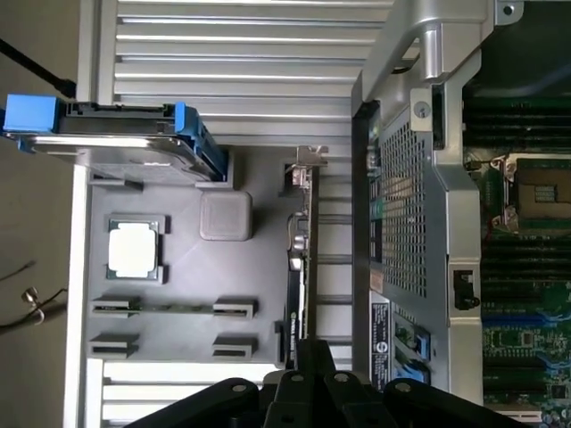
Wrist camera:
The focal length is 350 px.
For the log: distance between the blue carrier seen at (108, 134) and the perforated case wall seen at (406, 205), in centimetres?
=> 18.6
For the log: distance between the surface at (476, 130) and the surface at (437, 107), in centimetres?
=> 16.5
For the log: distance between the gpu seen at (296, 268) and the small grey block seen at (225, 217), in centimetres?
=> 8.2
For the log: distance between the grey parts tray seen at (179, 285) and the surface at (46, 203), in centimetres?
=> 116.9
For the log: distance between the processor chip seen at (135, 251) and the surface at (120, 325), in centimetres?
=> 7.3
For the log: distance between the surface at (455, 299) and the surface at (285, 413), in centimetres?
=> 12.1
